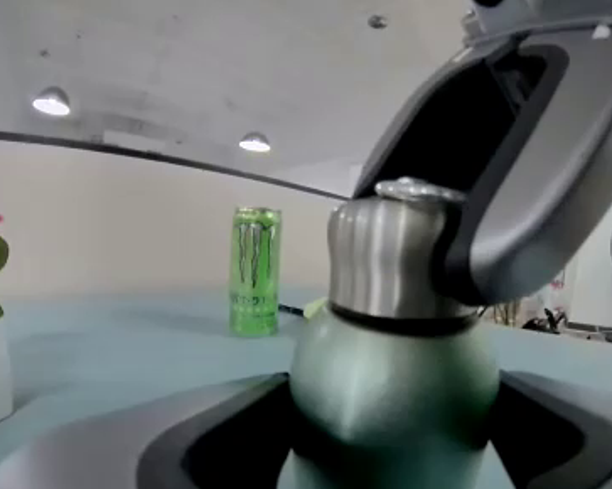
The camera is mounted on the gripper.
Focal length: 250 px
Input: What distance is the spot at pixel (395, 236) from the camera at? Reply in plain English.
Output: Approximately 0.071m.
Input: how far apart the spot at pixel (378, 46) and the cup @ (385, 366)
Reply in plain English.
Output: Close to 4.187m.
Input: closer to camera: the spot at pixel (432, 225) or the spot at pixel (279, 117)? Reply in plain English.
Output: The spot at pixel (432, 225) is closer.
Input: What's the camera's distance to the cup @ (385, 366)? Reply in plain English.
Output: About 0.070m.
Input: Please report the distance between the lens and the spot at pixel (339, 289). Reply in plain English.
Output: About 0.088m.
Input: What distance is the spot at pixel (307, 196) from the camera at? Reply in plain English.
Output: I'd estimate 0.737m.
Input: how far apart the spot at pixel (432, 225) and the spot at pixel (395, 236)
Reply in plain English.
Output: The distance is about 0.012m.
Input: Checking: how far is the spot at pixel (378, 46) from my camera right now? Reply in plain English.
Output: Around 2.999m.
